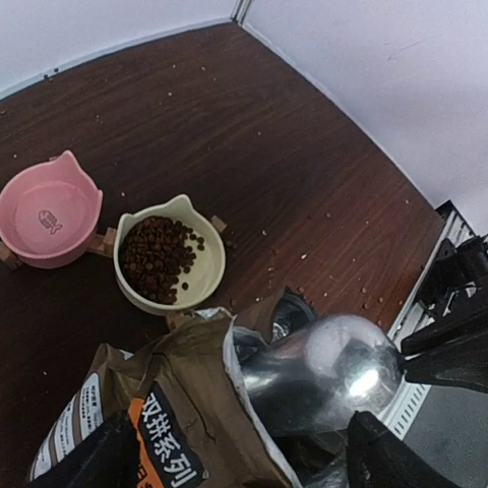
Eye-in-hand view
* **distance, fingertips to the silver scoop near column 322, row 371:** 6 cm
